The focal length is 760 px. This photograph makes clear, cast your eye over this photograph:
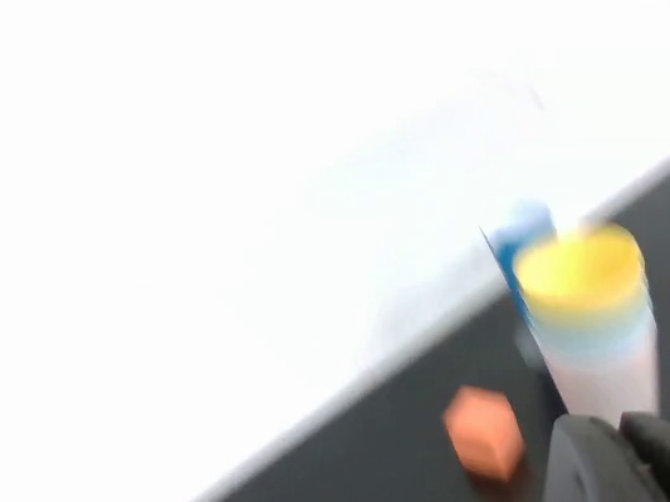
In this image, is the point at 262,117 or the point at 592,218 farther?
the point at 592,218

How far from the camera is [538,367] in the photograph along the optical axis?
0.67 meters

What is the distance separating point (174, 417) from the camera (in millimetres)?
622

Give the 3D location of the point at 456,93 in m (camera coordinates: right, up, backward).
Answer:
(0.109, 0.141, -0.693)

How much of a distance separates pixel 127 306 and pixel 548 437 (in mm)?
341

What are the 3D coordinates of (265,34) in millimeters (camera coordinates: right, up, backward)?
(-52, 164, -585)

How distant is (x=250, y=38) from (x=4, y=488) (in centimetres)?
38.4

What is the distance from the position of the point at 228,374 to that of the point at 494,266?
0.30 m

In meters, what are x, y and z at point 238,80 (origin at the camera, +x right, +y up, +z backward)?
(-0.073, 0.129, -0.582)

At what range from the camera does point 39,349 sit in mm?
552

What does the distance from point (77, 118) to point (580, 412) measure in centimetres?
40.6

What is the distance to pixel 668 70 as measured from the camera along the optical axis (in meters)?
0.83

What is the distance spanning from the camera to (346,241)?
66.9 cm

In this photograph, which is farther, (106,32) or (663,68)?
(663,68)

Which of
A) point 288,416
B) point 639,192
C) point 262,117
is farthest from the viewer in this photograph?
point 639,192

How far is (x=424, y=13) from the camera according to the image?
2.148 ft

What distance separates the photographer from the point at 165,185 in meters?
0.57

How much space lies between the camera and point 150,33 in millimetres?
540

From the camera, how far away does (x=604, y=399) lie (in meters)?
0.52

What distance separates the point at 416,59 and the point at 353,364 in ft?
0.91

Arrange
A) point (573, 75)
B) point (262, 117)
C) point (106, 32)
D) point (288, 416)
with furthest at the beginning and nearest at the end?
1. point (573, 75)
2. point (288, 416)
3. point (262, 117)
4. point (106, 32)

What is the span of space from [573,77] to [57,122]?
493 mm

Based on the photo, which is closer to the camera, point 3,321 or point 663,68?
point 3,321
